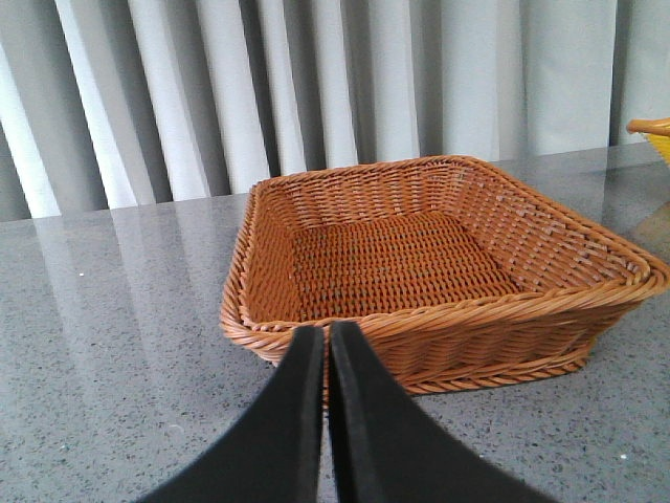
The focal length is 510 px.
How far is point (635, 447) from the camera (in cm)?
24.2
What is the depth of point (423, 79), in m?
0.71
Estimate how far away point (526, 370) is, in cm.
28.8
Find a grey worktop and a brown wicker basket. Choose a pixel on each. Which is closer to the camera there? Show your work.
Grey worktop: at (106, 335), depth: about 38.8 cm
Brown wicker basket: at (419, 253), depth: about 44.5 cm
Compare the depths: 38.8 < 44.5
Answer: grey worktop
